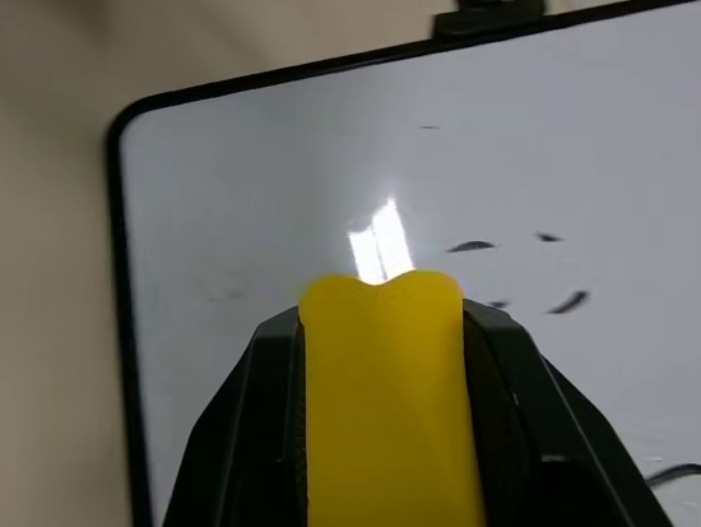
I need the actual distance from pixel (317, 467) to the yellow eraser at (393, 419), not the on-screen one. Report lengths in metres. 0.014
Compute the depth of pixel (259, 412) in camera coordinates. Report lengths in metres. 0.066
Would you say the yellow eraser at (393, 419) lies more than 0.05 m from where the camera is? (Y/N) Y
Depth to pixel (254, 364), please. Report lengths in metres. 0.075
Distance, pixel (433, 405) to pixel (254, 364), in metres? 0.029
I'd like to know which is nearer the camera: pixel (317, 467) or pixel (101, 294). pixel (317, 467)
